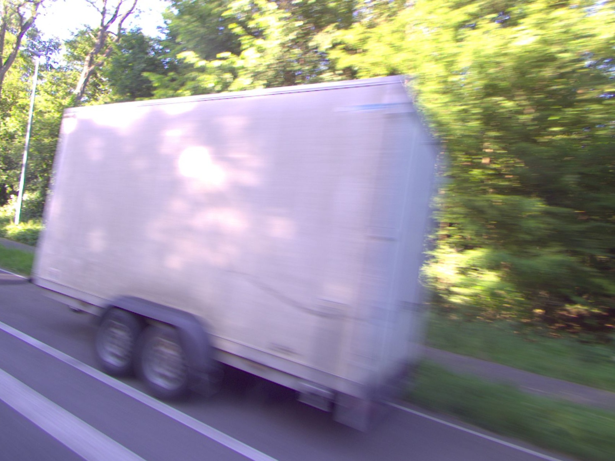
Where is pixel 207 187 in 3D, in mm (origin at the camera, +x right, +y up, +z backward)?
(-980, 403, -3680)

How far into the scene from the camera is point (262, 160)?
3.39 metres

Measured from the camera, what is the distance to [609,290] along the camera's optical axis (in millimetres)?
10003

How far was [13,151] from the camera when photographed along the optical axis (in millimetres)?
22391

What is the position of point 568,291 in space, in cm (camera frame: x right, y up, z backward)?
(589, -133, -874)

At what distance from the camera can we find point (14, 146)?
2209cm

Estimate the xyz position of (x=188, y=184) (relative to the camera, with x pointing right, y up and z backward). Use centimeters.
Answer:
(-120, 45, -378)

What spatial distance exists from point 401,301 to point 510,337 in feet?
21.2

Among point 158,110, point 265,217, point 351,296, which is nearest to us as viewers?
point 351,296

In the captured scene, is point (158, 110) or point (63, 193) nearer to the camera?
point (158, 110)

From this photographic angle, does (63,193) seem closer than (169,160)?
No

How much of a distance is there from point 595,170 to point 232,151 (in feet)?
25.8

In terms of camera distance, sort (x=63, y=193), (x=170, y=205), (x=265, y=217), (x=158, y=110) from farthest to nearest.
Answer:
(x=63, y=193)
(x=158, y=110)
(x=170, y=205)
(x=265, y=217)

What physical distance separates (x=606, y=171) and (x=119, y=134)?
8902 mm

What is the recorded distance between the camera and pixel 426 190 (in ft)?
12.2

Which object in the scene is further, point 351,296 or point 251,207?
point 251,207

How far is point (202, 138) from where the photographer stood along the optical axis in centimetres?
380

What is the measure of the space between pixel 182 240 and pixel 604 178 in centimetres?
1019

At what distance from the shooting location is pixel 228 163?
3579mm

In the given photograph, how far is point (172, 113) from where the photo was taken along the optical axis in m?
4.04

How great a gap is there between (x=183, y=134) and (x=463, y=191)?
24.5ft

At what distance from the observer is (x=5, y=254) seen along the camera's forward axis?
34.6 ft

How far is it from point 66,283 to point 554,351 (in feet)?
28.3
